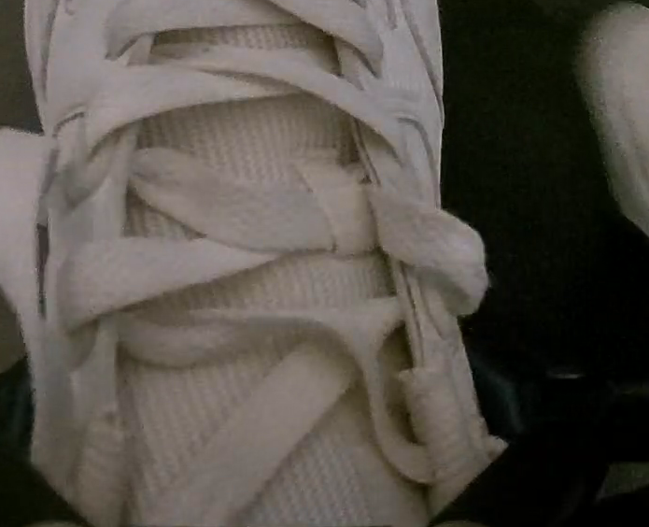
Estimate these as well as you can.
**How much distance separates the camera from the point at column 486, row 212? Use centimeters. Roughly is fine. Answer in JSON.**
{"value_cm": 30}

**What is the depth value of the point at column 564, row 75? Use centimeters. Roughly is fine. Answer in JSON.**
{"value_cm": 32}

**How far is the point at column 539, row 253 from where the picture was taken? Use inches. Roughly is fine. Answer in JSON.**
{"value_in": 12}

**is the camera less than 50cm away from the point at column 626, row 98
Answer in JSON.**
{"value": true}

